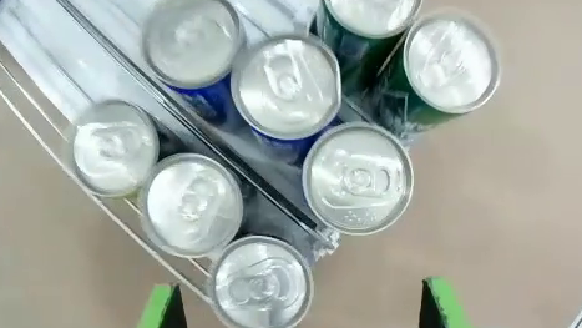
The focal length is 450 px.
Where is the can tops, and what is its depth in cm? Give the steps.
Position in the image: (286, 85)
Edge pixels: (232, 98), (339, 80)
Span in pixels = sqrt((339 - 232)^2 + (98 - 80)^2) = 109 px
Actual span ≈ 5.1 cm
Distance from the camera = focal length * actual span / span in pixels = 450 * 5.1 / 109 = 21.1 cm
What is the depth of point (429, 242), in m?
0.35
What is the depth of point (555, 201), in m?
0.35
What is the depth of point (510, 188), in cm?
35.3
